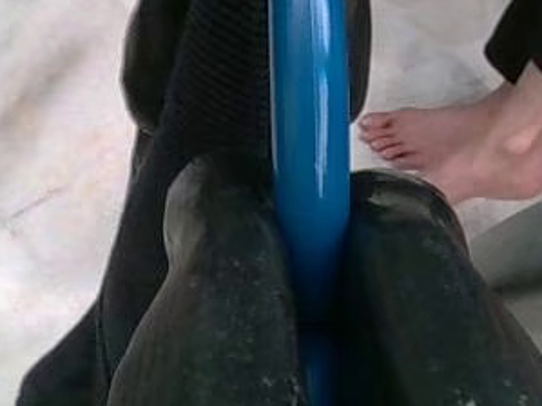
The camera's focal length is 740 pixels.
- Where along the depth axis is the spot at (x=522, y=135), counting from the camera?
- 81.0 cm
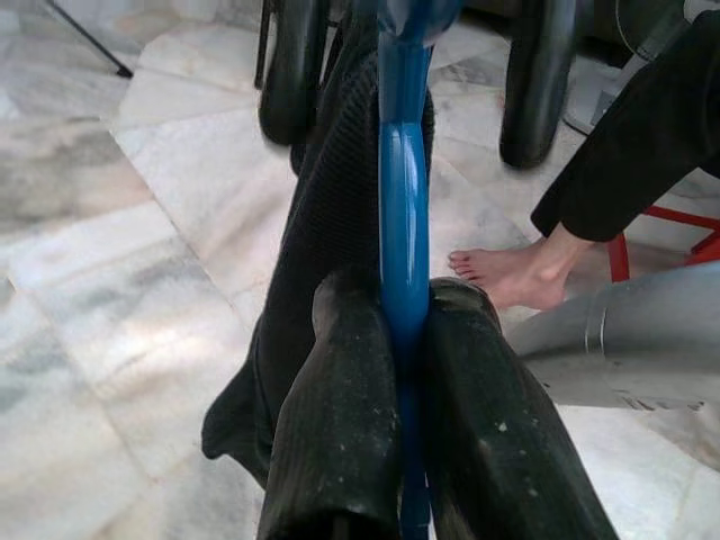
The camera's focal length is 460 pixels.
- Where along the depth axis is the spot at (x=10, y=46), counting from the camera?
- 115.1 cm
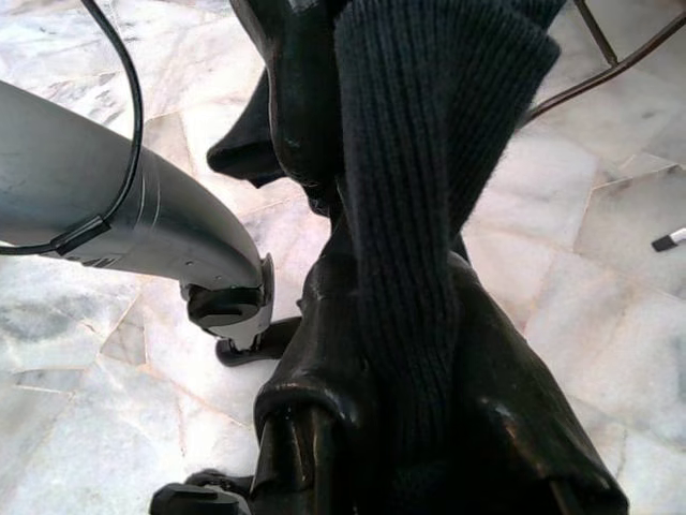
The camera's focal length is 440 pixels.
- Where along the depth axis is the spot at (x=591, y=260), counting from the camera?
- 83.8 cm
